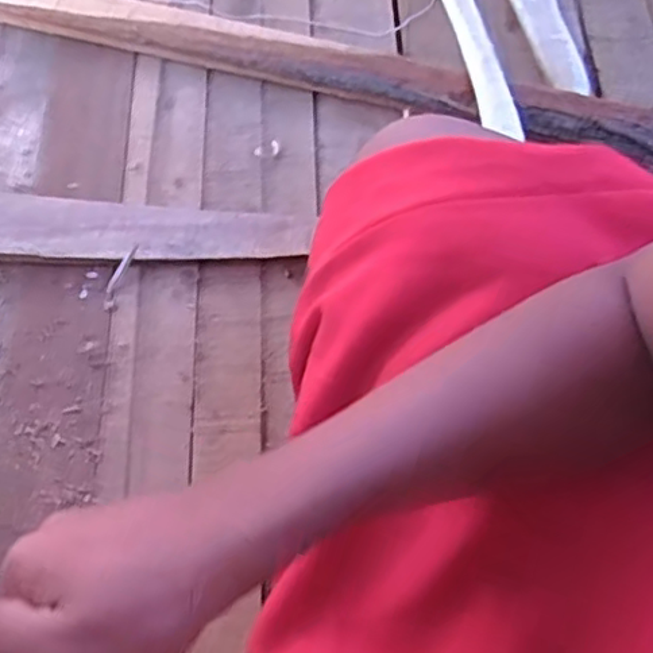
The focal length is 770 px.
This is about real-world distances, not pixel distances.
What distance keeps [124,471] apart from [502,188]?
34.8 cm

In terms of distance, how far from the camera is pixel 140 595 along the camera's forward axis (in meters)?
0.32

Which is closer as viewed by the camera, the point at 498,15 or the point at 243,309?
the point at 243,309

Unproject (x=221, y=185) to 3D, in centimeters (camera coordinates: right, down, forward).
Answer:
(-9.4, -12.9, 68.3)

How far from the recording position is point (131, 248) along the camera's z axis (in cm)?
63.5

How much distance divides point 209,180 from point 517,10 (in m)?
0.36

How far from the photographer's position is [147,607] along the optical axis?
31.6 cm

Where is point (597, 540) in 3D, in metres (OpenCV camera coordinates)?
(0.141, 0.109, 0.414)

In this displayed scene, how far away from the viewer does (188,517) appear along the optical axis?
33.7 centimetres

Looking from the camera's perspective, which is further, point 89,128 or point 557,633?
point 89,128

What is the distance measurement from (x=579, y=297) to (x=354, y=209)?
0.17 metres

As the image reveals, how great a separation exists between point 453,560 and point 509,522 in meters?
0.04

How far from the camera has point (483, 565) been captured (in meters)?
0.45

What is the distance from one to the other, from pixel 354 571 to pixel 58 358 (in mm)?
291

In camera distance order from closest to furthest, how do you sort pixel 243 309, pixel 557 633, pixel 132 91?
pixel 557 633, pixel 243 309, pixel 132 91

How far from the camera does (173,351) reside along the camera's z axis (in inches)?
24.65

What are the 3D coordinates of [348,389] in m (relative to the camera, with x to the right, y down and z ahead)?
(0.014, 0.038, 0.489)

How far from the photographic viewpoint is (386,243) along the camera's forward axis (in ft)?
1.59

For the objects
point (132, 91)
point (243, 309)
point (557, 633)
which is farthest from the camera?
point (132, 91)

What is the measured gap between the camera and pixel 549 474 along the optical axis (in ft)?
1.28

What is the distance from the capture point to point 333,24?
0.75 meters

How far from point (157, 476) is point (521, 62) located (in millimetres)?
496
